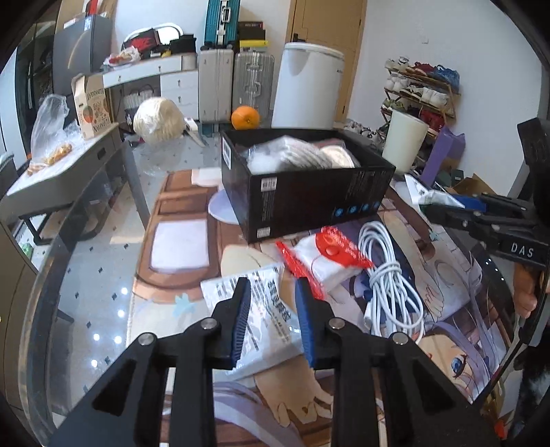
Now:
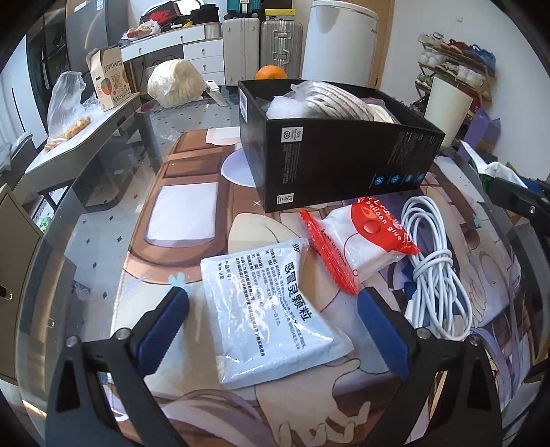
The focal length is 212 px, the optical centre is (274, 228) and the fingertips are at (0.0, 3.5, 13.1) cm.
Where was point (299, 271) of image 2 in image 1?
[278, 286]
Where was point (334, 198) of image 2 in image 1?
[302, 229]
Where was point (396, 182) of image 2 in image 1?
[354, 211]
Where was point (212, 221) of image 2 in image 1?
[206, 252]
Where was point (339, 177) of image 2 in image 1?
[305, 213]
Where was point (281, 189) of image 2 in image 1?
[260, 225]
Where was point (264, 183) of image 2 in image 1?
[247, 222]
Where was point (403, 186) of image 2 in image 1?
[360, 214]
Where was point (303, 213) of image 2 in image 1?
[278, 243]
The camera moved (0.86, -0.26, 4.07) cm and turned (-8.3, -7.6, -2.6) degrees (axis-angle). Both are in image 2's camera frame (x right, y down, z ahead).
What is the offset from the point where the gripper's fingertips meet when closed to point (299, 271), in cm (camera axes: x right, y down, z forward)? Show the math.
Same point in image 1: (278, 286)
Lens distortion: too large to triangulate
Depth by eye ~ 11.5 cm
Right of the camera = (x - centre x) * depth / focal length = (299 - 274) * 11.5 / 212 = 1.4 cm
Down from the camera = (y - centre y) * depth / focal length = (271 - 228) * 11.5 / 212 = 2.3 cm
From the fingertips = (right, down, depth) - fingertips = (1.4, 2.3, 11.5) - (0.0, 3.5, 13.1) = (1.4, -1.2, -1.6) cm
Is that point where the fingertips would close? maybe
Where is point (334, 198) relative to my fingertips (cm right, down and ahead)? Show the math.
Same point in image 1: (302, 229)
Lens distortion: small
Corrected for the turn = (302, 229) rotated by (8.3, 7.6, 2.6) degrees = (332, 200)
Disparity in x = 332 - 334 = -2 px, too small to triangulate
Depth by eye ~ 16.7 cm
Right of the camera ~ 4.9 cm
Down from the camera ~ -2.4 cm
From the fingertips = (right, down, depth) - fingertips = (4.9, -2.4, 16.7) - (0.0, 3.5, 13.1) = (4.9, -5.9, 3.6) cm
Is that point where the fingertips would close? no
